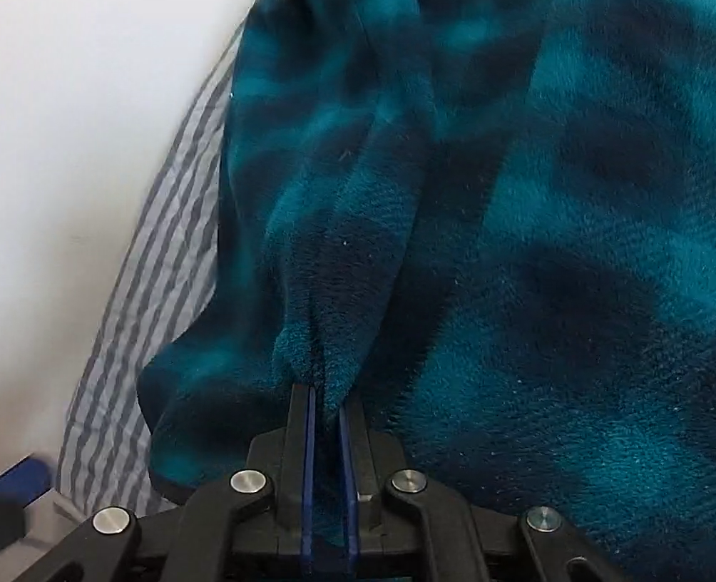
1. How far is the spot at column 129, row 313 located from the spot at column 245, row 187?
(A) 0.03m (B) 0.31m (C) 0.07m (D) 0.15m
(D) 0.15m
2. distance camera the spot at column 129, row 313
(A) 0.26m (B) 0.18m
(A) 0.26m
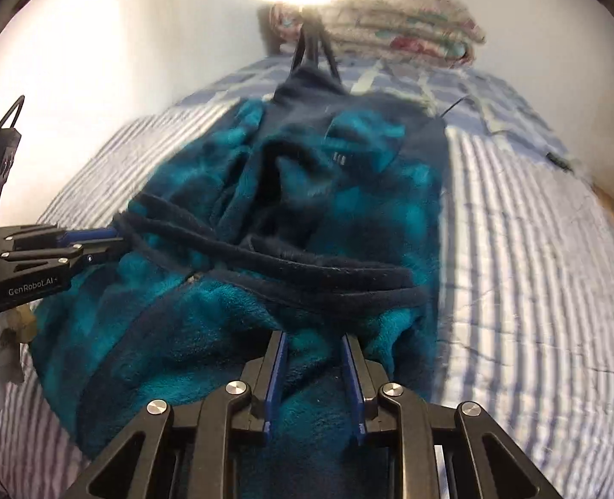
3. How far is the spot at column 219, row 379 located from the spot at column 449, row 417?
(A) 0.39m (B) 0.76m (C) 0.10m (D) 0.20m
(C) 0.10m
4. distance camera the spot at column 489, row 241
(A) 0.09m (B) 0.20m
(B) 0.20m
